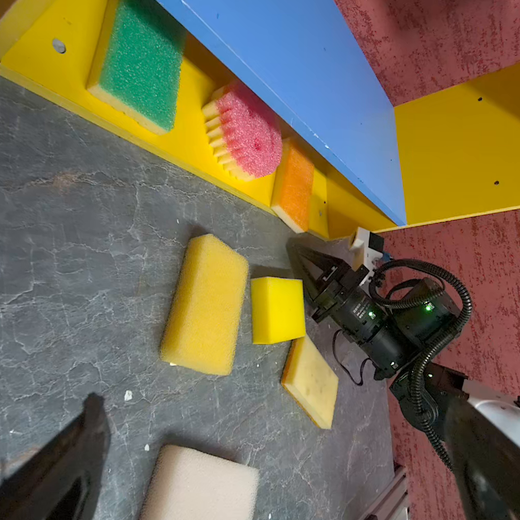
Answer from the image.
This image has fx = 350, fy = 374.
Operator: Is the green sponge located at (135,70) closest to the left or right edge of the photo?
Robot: left
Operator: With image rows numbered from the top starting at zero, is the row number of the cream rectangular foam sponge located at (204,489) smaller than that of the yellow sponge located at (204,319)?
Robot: no
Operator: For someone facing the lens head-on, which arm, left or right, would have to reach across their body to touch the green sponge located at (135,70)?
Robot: left
